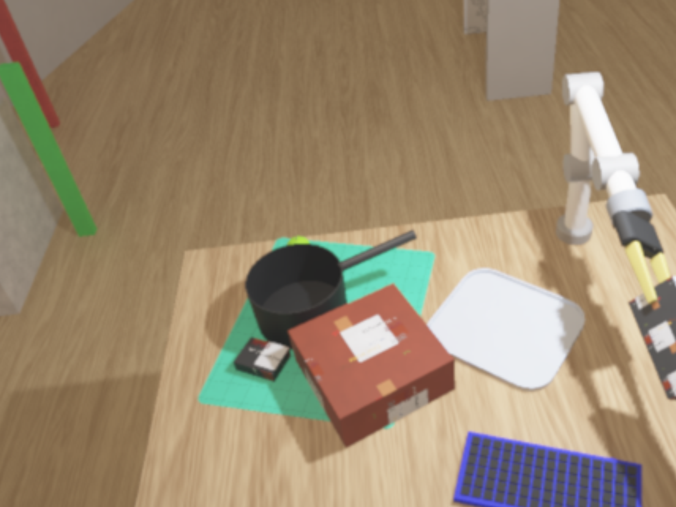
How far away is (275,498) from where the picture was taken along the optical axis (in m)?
1.220

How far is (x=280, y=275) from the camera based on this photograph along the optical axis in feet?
5.089

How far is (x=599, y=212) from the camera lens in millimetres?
1623

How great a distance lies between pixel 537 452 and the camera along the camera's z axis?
1.184 m

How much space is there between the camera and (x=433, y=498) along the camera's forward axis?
1.174 meters

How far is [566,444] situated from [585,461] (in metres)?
0.052

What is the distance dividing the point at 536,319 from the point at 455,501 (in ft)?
1.408

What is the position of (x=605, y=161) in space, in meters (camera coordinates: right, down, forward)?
(0.492, -0.167, 1.215)

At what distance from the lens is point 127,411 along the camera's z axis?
247.0 cm

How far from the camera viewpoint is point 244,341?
4.858ft

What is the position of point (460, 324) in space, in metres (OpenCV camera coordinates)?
(0.257, 0.149, 1.429)

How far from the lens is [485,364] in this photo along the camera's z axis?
1.349 metres

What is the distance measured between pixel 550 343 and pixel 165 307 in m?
1.809

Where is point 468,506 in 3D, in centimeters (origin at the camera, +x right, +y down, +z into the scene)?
(21.9, 41.9, 115.5)

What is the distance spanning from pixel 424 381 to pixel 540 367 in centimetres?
24.9

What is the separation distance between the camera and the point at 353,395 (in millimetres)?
1232
